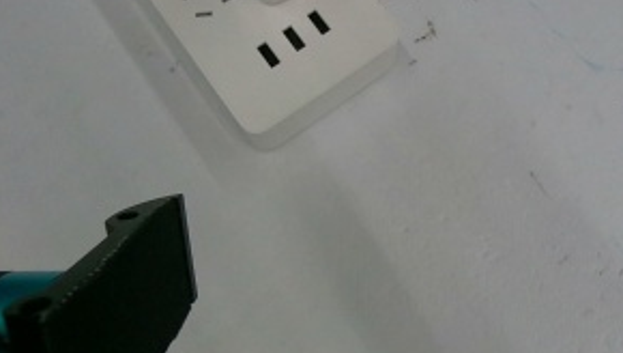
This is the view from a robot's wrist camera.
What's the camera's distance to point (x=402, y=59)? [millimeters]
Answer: 241mm.
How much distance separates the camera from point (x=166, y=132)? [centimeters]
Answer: 24.0cm.
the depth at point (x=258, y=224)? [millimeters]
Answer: 228mm.
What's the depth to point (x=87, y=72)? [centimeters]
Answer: 24.8cm.
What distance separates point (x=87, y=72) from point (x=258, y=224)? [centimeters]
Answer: 11.7cm.
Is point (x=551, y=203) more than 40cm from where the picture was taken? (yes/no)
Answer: No.
